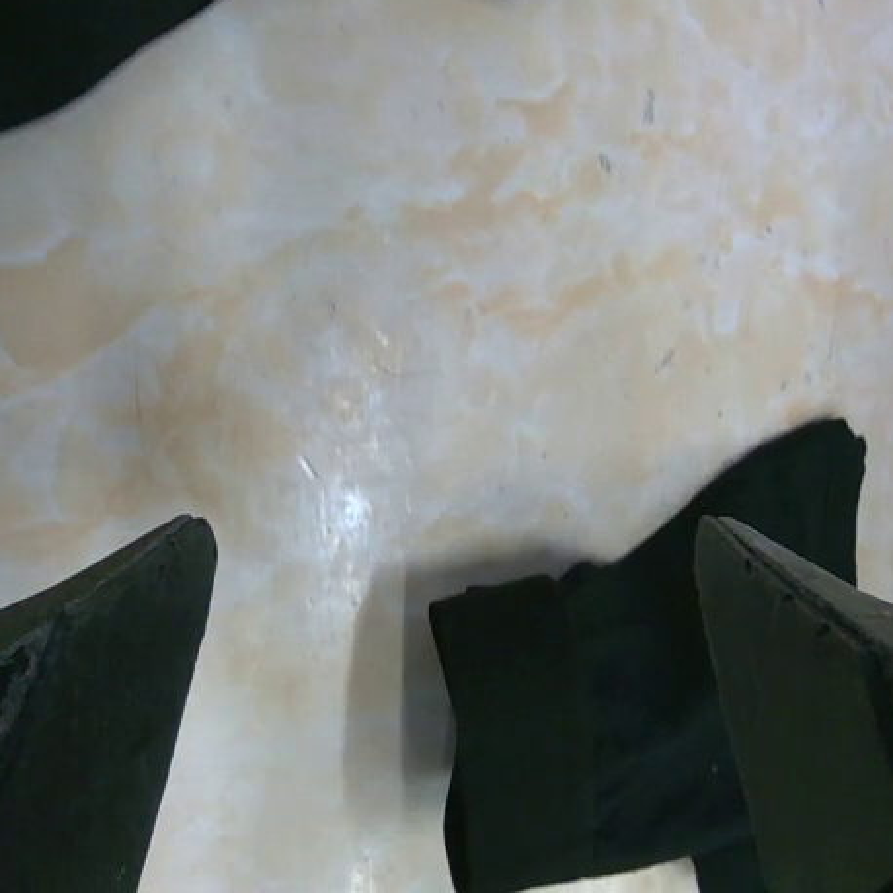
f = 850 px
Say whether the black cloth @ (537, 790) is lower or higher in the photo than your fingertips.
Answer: Lower
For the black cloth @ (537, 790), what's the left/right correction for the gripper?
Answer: Right 1.0 in
